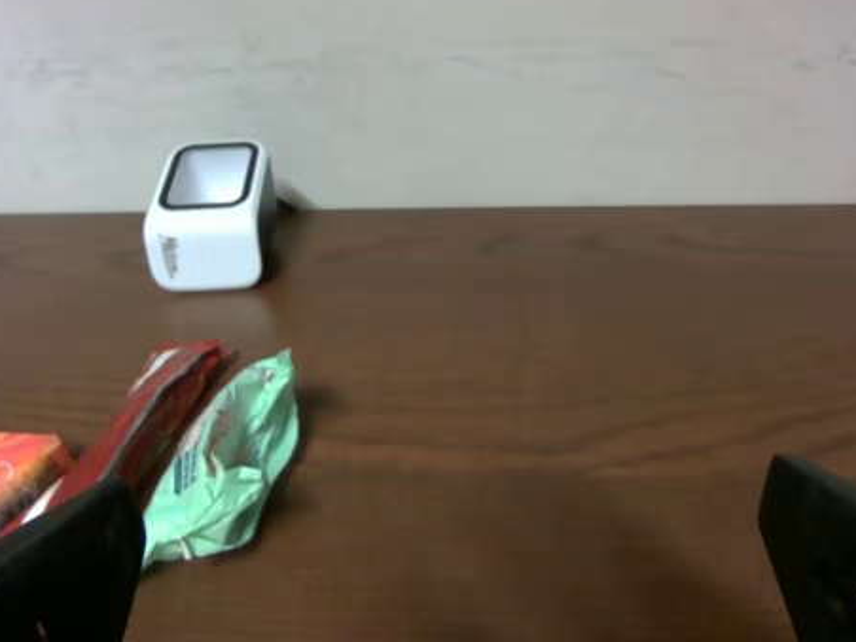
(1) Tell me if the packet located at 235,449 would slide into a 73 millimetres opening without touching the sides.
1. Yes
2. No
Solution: 1
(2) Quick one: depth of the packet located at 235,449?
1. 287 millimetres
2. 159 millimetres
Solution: 1
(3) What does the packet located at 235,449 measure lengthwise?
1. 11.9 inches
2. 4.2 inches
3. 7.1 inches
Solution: 2
